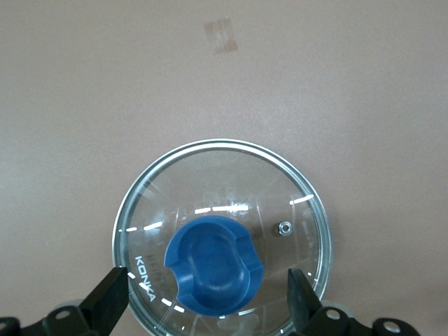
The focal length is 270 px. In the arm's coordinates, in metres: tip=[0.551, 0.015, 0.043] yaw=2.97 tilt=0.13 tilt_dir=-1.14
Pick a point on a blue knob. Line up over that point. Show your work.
Blue knob: pixel (212, 258)
Spot straight below the gripper: (209, 273)
Error right in the image ≈ 0.001 m
Error up in the image ≈ 0.009 m
Image right, in the arm's axes = (cos(yaw), sin(yaw)) = (cos(2.97), sin(2.97)) = (-0.985, 0.171)
Image up, in the arm's axes = (-sin(yaw), cos(yaw)) = (-0.171, -0.985)
Move = error right * image right + error up * image up = 0.001 * (-0.985, 0.171) + 0.009 * (-0.171, -0.985) = (-0.003, -0.009) m
Goal = tip + move = (0.551, 0.015) + (-0.003, -0.009) = (0.548, 0.006) m
Distance to move = sqrt((-0.003)^2 + (-0.009)^2) = 0.009 m
Lined up already (within 0.02 m)? 0.009 < 0.02, so yes
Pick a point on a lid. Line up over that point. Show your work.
Lid: pixel (213, 192)
Spot straight below the gripper: (209, 273)
Error right in the image ≈ -0.003 m
Error up in the image ≈ 0.046 m
Image right, in the arm's axes = (cos(yaw), sin(yaw)) = (cos(2.97), sin(2.97)) = (-0.985, 0.171)
Image up, in the arm's axes = (-sin(yaw), cos(yaw)) = (-0.171, -0.985)
Move = error right * image right + error up * image up = -0.003 * (-0.985, 0.171) + 0.046 * (-0.171, -0.985) = (-0.005, -0.046) m
Goal = tip + move = (0.551, 0.015) + (-0.005, -0.046) = (0.546, -0.031) m
Distance to move = sqrt((-0.005)^2 + (-0.046)^2) = 0.046 m
Lined up already (within 0.02 m)? 0.046 >= 0.02, so no
